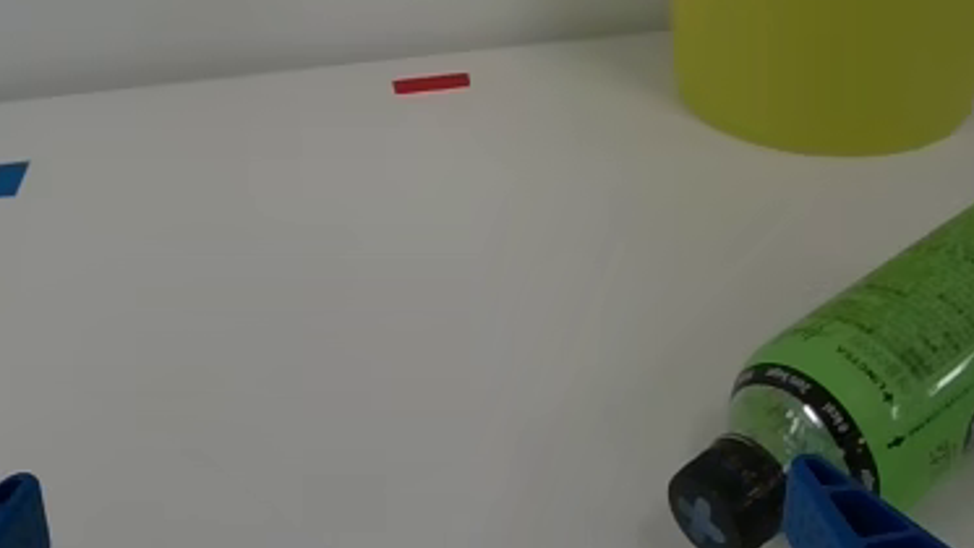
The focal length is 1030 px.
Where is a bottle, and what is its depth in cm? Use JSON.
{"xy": [917, 364], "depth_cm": 30.4}
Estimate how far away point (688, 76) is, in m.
0.556
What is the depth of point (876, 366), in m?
0.303
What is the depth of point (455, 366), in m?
0.405
